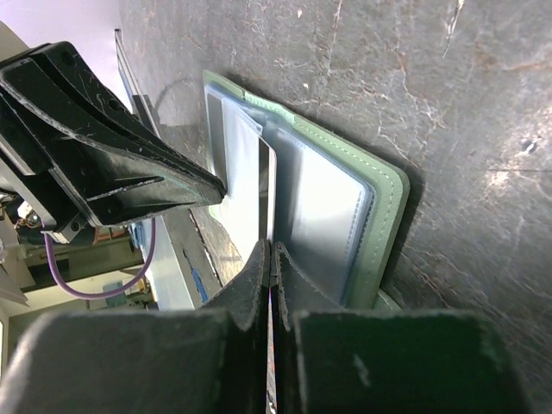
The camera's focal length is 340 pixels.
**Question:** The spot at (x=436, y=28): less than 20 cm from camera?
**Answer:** Yes.

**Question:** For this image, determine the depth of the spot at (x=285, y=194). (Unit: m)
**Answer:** Looks like 0.144 m.

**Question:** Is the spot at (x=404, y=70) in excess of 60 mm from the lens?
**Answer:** Yes.

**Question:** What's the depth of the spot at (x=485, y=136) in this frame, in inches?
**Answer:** I'd estimate 2.9 in.

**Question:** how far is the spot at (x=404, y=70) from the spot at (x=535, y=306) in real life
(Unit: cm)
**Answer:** I'd say 6.4 cm.

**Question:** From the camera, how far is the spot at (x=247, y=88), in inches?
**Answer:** Around 6.9 in.

